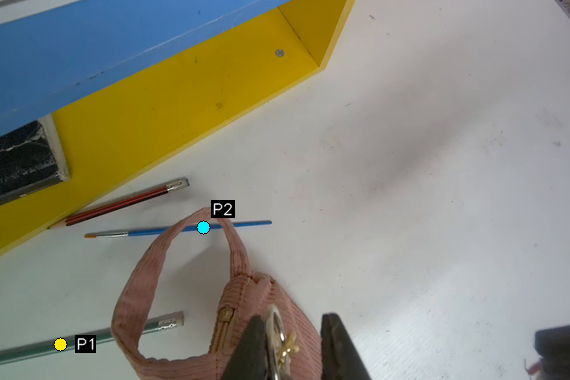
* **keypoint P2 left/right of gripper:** left
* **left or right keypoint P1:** left
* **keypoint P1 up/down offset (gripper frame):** 13.5 centimetres down
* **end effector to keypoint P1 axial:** 8.1 centimetres
